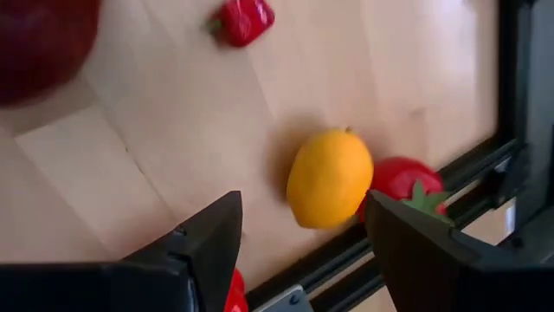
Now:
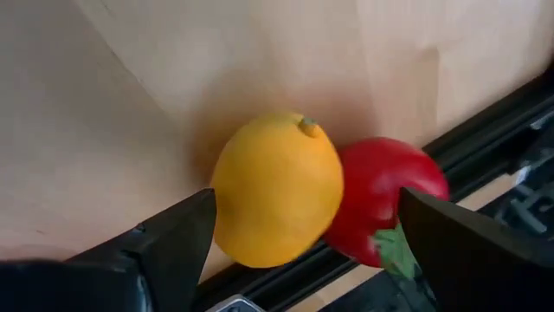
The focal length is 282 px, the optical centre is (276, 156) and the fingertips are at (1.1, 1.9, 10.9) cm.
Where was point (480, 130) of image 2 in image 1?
[461, 169]
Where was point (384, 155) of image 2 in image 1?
[401, 164]
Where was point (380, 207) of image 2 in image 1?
[401, 190]
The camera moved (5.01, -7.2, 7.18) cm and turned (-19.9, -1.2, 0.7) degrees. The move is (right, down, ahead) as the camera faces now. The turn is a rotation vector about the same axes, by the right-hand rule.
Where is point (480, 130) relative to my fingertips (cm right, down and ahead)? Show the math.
Same point in image 1: (461, 169)
Lens distortion: small
Corrected for the turn = (461, 169) rotated by (19.9, 1.2, -0.7) degrees = (478, 65)
Disparity in y = 65 - 130 = -65 px
Pixels from centre = 65 - 156 = -91 px
Depth = (focal length * move down - pixels from centre * move ahead) / disparity = (282 * (-7.2) - (-91) * 7.18) / (-65) = (-2030.4 - (-653.38)) / (-65) = -1377.02 / (-65) = 21.2 cm
Right of the camera: about 15.6 cm
Down from the camera: about -2.0 cm
From the fingertips = (right, down, depth) - fingertips = (15.6, -2.0, 21.2) - (1.1, 1.9, 10.9) = (14.5, -3.9, 10.3) cm
Is that point where the fingertips would close? no
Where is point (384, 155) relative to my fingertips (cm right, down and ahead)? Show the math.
Same point in image 1: (401, 164)
Lens distortion: small
Corrected for the turn = (401, 164) rotated by (19.9, 1.2, -0.7) degrees = (415, 61)
Disparity in y = 61 - 155 = -94 px
Pixels from centre = 61 - 156 = -95 px
Depth = (focal length * move down - pixels from centre * move ahead) / disparity = (282 * (-7.2) - (-95) * 7.18) / (-94) = (-2030.4 - (-682.1)) / (-94) = -1348.3 / (-94) = 14.3 cm
Right of the camera = (x - centre x) * depth / focal length = (384 - 276) * 14.3 / 282 = 5.5 cm
Down from the camera = (y - centre y) * depth / focal length = (155 - 156) * 14.3 / 282 = -0.1 cm
From the fingertips = (right, down, depth) - fingertips = (5.5, -0.1, 14.3) - (1.1, 1.9, 10.9) = (4.4, -2.0, 3.4) cm
Is that point where the fingertips would close? no
